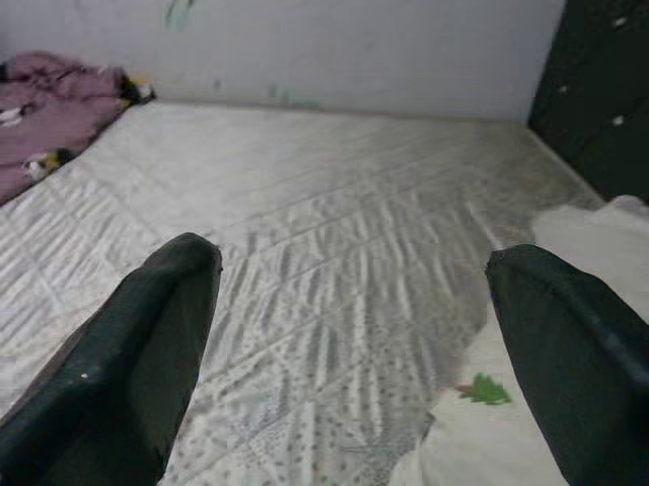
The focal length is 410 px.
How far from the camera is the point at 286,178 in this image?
95.5 cm

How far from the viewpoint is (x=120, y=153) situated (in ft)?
3.384

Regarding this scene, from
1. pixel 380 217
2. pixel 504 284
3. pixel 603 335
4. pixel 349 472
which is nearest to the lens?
pixel 603 335

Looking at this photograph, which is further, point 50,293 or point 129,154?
point 129,154

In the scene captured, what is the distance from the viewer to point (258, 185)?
3.029ft

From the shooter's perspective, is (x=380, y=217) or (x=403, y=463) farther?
(x=380, y=217)

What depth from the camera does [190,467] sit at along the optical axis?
43.5cm

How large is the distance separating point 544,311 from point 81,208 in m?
0.921

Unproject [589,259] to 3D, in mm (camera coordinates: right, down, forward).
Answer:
(344, 24, 526)

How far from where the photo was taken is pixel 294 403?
501mm

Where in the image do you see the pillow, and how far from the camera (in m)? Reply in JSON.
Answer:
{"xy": [477, 435], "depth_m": 0.377}

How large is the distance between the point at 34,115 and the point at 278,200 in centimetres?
76.8

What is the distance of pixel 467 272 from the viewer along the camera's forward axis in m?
0.718

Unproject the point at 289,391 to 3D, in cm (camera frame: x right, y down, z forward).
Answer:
(-4.2, 18.9, 51.3)

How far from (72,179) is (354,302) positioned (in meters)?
0.709

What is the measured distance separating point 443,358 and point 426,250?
0.806 ft

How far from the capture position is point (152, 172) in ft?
3.136

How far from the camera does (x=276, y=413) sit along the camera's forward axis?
1.603ft
